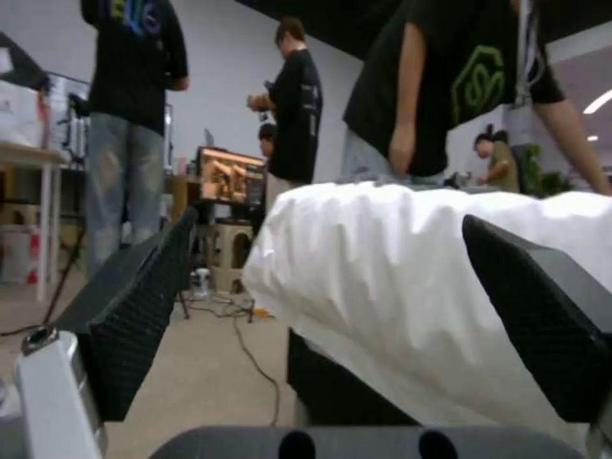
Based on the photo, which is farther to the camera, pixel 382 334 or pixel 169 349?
pixel 169 349

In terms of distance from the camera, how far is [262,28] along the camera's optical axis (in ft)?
14.311

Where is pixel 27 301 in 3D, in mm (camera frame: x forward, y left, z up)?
(1764, 1600, -308)

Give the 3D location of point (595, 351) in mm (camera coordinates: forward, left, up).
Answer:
(68, -65, -20)

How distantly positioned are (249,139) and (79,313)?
4245 millimetres

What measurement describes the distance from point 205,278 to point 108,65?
123.1 centimetres

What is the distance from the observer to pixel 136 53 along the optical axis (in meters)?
1.405

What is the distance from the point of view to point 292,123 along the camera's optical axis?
1.936 metres

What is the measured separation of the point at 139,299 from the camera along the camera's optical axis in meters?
0.082

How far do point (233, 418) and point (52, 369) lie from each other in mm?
993

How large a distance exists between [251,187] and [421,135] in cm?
181.2

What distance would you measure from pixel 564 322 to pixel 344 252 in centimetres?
40.8

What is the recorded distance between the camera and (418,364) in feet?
1.190

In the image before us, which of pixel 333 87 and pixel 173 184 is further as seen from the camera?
pixel 333 87

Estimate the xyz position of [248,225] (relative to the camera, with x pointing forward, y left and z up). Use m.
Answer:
(2.434, 0.454, 0.025)

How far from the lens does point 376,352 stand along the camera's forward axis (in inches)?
16.69

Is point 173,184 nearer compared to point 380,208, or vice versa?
point 380,208

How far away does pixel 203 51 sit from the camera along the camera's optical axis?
386.3cm

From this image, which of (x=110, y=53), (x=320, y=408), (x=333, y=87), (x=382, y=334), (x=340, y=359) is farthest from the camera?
(x=333, y=87)

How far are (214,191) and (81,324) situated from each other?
7.979 feet

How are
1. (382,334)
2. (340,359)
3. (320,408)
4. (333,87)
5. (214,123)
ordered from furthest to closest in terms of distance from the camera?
(333,87), (214,123), (320,408), (340,359), (382,334)

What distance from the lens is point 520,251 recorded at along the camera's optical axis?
91 mm

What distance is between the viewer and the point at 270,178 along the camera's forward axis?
6.640ft
